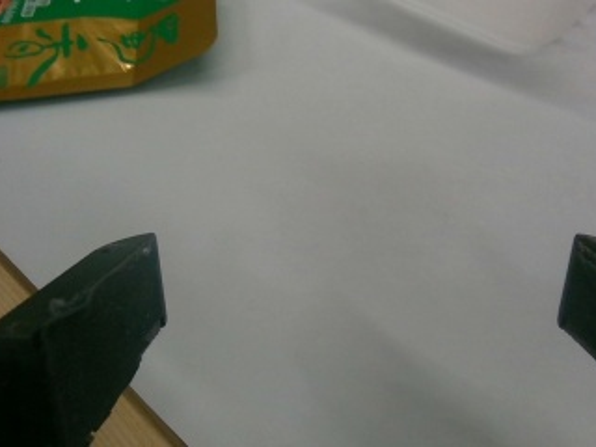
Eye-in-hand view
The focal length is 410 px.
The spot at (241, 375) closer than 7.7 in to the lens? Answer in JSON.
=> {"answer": true}
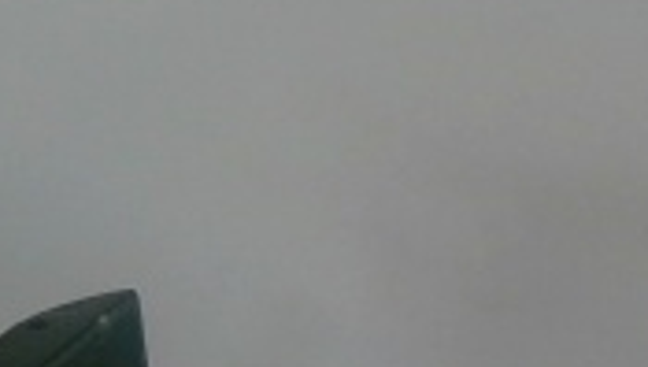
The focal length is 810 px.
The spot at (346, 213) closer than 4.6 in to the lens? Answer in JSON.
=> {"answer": false}
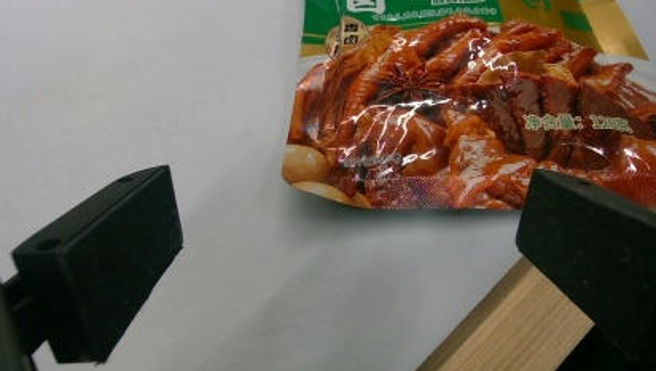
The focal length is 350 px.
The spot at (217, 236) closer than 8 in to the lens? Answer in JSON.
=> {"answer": true}
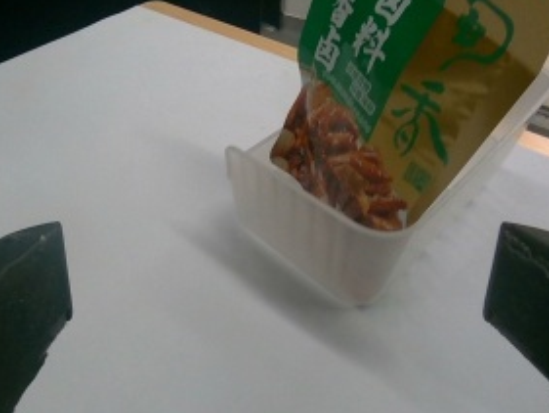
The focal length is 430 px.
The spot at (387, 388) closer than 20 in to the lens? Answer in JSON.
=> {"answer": true}
